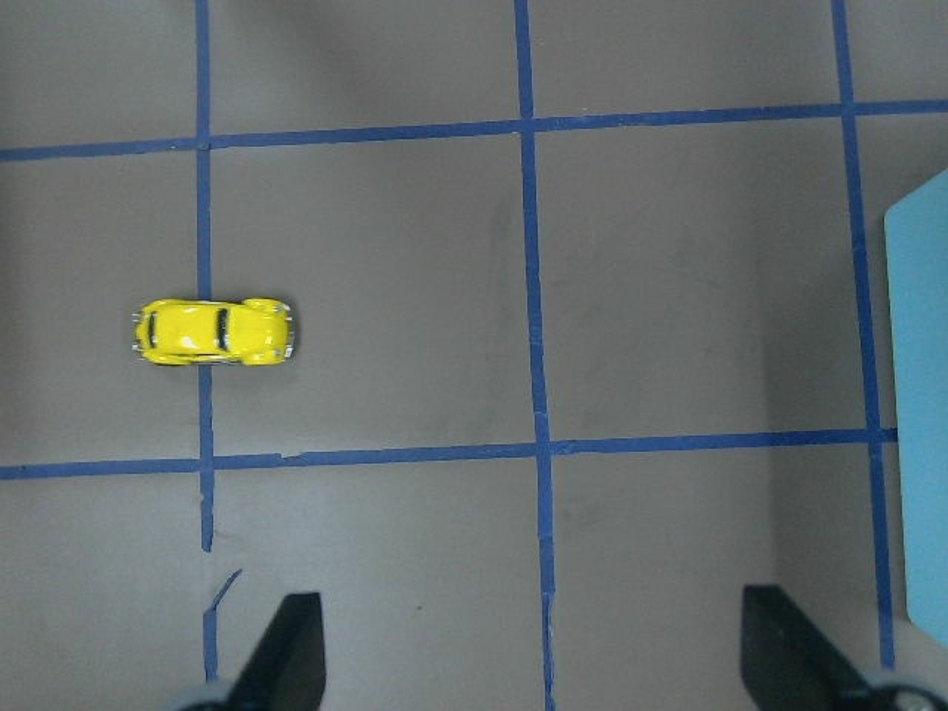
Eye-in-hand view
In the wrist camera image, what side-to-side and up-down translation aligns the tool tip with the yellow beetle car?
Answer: 22.1 cm to the left, 4.5 cm up
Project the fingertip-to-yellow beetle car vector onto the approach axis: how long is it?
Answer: 32.5 cm
